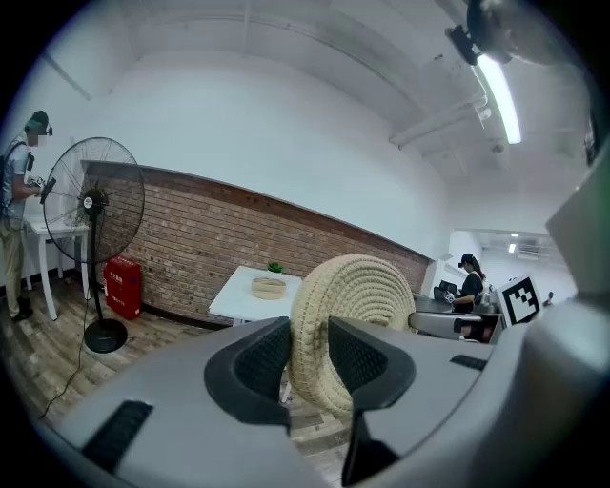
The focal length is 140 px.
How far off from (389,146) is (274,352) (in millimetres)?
2337

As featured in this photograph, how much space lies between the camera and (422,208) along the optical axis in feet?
6.176

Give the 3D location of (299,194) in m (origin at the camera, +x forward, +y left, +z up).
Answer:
(1.267, 0.065, 0.466)

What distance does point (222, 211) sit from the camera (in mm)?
1186

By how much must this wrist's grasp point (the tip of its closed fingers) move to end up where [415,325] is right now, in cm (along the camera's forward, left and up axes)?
(6.2, -15.5, -6.7)

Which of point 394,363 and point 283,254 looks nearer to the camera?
point 394,363

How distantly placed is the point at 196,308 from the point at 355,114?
2806mm

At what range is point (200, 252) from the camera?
45.46 inches

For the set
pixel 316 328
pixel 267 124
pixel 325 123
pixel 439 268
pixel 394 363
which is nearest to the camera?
pixel 394 363

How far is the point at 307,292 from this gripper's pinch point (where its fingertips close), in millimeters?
18

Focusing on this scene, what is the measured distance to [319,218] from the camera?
1.492 meters

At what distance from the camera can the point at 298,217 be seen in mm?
1420

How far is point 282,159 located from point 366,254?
1.427 meters

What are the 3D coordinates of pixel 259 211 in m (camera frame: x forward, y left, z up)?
(1.294, 0.441, 0.328)

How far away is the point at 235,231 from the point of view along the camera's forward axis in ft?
4.079

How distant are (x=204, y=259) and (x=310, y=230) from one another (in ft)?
3.501

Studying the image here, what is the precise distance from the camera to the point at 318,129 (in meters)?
1.244

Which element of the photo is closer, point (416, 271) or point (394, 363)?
point (394, 363)

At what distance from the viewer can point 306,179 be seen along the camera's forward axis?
1270 millimetres

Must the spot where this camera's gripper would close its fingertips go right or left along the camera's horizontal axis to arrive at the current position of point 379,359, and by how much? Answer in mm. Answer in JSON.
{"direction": "right", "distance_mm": 28}

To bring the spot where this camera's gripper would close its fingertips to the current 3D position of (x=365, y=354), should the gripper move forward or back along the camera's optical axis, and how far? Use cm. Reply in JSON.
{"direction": "back", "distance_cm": 4.4}

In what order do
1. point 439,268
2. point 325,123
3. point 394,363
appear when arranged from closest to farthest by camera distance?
point 394,363, point 325,123, point 439,268

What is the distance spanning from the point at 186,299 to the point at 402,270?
9.374ft

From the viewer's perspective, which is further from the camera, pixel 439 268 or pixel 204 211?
pixel 439 268

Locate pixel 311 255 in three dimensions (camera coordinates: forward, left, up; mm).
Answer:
(1505, -45, -103)

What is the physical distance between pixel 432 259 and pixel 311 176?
2.609m

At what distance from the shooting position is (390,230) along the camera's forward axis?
1.675 m
